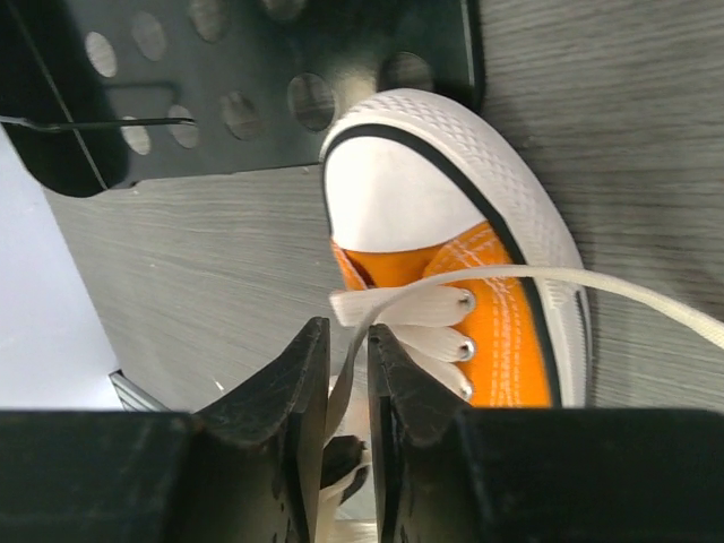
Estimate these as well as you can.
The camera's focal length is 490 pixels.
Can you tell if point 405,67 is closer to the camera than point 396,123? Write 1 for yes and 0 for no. 0
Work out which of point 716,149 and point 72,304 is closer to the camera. point 716,149
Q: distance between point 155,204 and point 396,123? 29.2 cm
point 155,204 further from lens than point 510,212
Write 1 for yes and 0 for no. 1
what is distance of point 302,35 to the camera 18.8 cm
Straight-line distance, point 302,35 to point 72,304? 67.5 cm
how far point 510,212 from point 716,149 5.4 cm
